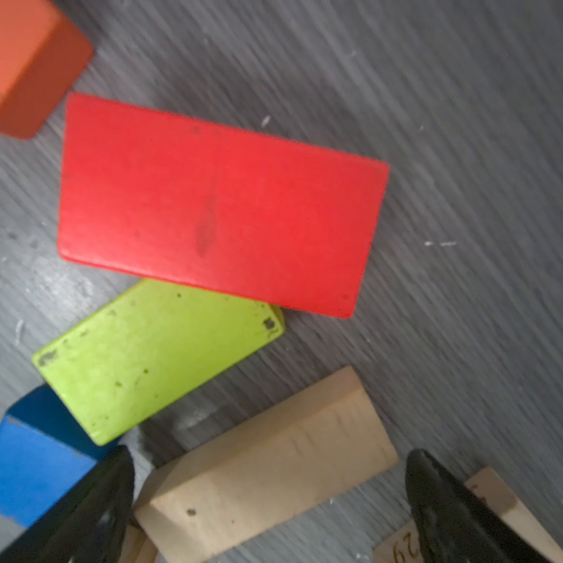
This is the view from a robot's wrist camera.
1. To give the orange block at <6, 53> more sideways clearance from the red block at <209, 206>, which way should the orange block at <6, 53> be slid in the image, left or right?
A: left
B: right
A
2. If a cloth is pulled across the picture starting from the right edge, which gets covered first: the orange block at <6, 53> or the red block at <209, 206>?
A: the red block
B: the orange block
A
